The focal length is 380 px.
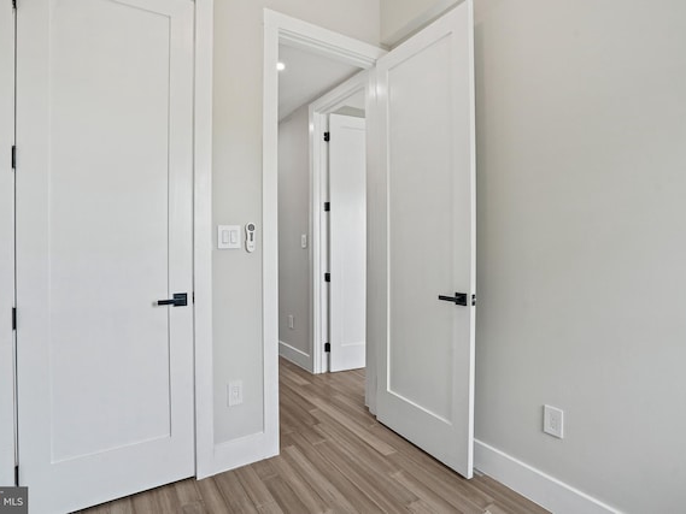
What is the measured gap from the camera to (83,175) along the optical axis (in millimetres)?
1659

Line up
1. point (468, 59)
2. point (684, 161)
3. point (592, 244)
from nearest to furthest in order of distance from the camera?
point (684, 161) → point (592, 244) → point (468, 59)

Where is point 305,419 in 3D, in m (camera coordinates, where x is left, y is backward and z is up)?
(0.26, -2.63, -1.12)

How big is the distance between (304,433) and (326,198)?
2054 millimetres

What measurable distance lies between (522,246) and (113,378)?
79.8 inches

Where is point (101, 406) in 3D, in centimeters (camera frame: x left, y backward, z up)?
(110, -171, -68)

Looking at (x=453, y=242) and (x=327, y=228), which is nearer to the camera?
(x=453, y=242)

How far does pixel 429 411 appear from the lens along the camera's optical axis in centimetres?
217

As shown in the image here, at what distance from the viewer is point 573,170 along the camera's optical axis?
5.47 ft

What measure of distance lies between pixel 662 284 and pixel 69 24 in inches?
102

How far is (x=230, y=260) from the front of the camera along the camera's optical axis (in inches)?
80.2

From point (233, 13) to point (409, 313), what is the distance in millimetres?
1938

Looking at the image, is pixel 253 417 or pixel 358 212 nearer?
pixel 253 417

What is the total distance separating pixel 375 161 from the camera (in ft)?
8.54

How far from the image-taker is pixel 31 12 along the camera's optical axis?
1556 mm

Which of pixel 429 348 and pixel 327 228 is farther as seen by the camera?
pixel 327 228

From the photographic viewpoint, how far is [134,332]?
5.83 ft

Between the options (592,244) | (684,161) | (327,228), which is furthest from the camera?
(327,228)

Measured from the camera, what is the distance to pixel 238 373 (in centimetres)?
206

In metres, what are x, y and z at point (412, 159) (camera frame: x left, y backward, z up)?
(-0.41, -2.26, 0.57)

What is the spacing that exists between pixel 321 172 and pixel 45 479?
284 cm

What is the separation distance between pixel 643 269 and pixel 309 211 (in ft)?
8.69

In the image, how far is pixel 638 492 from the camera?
1.48 metres
